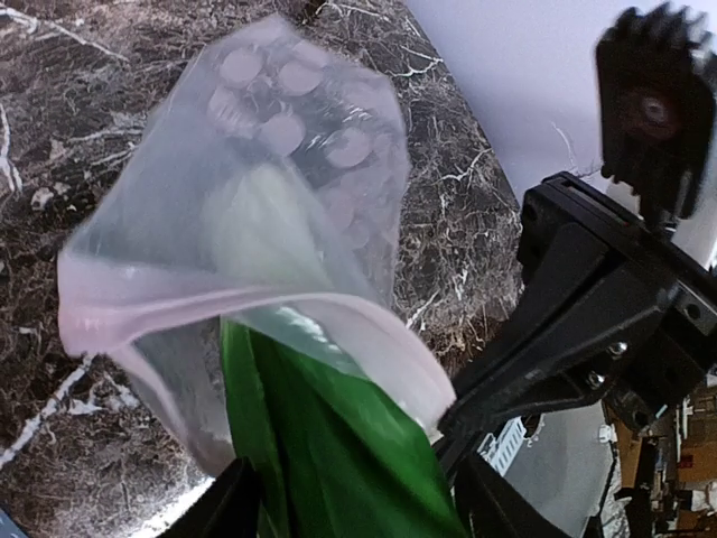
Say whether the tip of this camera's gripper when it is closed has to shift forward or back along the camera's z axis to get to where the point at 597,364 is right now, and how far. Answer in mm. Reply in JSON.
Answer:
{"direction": "forward", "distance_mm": 24}

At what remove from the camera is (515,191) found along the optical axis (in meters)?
0.672

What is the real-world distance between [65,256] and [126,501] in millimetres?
151

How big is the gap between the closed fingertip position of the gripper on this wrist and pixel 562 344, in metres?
0.069

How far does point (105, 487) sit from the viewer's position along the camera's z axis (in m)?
0.169

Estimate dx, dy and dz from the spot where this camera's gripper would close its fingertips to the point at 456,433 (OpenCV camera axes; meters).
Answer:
(0.030, -0.004, 0.015)

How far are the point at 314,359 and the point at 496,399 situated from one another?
5.5 cm

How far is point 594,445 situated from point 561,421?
0.212 metres

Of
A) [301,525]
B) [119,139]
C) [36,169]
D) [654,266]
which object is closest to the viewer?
[301,525]

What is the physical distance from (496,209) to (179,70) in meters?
0.456

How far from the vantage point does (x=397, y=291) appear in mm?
358

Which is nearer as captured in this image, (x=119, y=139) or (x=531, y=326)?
(x=531, y=326)

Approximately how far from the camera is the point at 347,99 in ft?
1.267

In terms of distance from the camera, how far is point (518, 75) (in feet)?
1.872

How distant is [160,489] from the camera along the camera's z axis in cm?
19.0

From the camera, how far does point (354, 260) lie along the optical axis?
1.094 ft

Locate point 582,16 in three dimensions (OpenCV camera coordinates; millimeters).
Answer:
(380, -414, 451)

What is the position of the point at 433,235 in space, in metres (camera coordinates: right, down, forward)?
(0.093, -0.038, 0.417)

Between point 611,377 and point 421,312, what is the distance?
0.850 feet

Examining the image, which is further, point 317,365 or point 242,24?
point 242,24

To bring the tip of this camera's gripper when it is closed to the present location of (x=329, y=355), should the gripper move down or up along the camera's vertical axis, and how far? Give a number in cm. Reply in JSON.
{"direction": "up", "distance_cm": 3.3}

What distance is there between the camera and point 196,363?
0.226 meters

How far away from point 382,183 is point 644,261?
30.2 cm

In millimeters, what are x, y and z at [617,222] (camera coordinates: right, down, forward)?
(99, -18, 117)

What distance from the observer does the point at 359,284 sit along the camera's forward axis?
0.329 meters

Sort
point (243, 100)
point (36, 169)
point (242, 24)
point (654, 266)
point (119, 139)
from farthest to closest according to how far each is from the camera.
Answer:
1. point (242, 24)
2. point (243, 100)
3. point (119, 139)
4. point (36, 169)
5. point (654, 266)
